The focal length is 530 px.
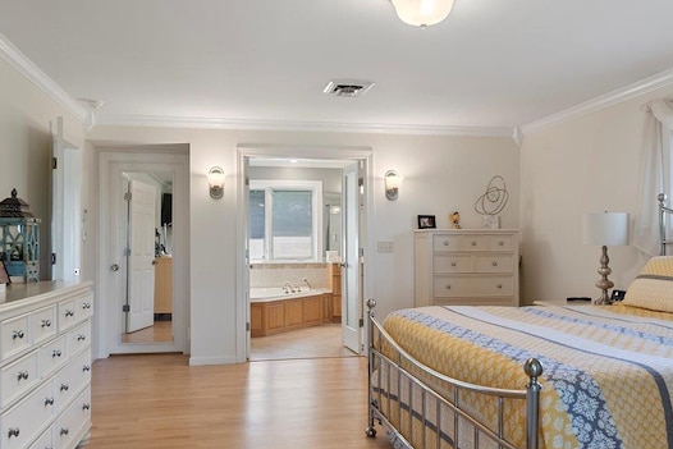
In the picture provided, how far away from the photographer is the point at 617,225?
390cm

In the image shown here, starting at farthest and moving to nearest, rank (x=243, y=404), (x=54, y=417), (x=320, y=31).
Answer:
(x=243, y=404) > (x=320, y=31) > (x=54, y=417)

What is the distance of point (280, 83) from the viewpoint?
13.4 ft

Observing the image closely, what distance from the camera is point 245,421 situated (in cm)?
352

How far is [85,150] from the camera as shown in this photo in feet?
16.9

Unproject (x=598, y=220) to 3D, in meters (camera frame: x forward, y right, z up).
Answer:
(3.91, 1.93, 0.03)

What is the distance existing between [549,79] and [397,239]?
7.28ft

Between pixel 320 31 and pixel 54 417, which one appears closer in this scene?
pixel 54 417

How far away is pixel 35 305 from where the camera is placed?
7.38ft

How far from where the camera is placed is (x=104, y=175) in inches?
221

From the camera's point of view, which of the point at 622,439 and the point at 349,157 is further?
the point at 349,157

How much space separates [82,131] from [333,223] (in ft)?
14.3

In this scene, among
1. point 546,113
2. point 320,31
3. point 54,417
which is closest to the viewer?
point 54,417

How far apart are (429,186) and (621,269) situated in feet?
6.77

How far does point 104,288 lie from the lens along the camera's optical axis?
5.57 metres

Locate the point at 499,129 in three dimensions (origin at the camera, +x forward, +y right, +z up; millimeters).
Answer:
(5764, 1762, 1020)

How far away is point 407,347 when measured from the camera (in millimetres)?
2741

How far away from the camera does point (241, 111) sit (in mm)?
4978

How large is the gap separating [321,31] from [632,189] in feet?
9.09

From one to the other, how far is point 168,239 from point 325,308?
294 centimetres

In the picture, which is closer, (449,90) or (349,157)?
(449,90)

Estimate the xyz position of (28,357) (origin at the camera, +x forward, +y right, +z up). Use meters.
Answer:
(2.18, -1.27, -0.55)

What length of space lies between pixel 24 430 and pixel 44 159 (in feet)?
8.00
